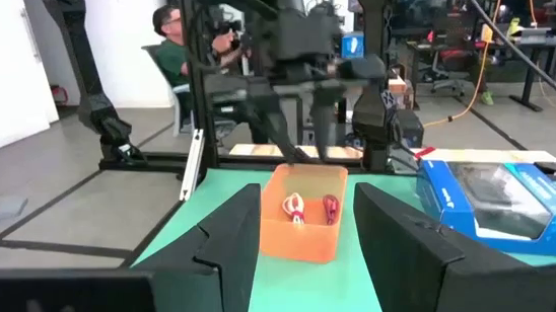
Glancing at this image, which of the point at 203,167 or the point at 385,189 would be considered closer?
the point at 385,189

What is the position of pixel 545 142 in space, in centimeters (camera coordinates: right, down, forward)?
(213.2, -10.8, 255.2)

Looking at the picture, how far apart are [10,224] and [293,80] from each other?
2474 mm

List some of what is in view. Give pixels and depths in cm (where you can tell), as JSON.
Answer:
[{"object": "seated person", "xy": [172, 46]}, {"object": "red-pink cable", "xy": [329, 208]}, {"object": "white cable", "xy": [293, 208]}, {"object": "blue box", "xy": [514, 208], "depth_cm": 44.7}]

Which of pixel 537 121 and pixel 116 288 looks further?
pixel 537 121

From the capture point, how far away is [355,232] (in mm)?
513

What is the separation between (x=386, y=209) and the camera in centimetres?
8.3

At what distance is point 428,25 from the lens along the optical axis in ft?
11.494

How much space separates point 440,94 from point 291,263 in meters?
3.947

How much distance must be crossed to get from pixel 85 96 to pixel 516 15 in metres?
4.387

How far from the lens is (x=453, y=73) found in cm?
363.0

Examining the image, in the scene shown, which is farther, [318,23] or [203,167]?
[203,167]

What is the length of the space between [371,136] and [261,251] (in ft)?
1.030

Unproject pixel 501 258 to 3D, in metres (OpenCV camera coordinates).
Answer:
(0.042, 0.019, 0.060)

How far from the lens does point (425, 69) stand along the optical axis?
3.654 meters

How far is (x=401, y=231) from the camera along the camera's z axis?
0.073 metres

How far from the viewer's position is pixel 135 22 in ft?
12.120

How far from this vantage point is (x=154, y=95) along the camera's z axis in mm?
4081
